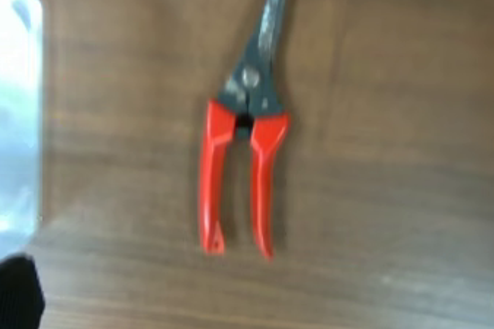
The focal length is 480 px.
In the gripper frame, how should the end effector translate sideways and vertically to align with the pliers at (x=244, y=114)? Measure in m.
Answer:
left by 0.018; down by 0.055
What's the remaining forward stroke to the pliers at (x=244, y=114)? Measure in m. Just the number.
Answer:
0.194
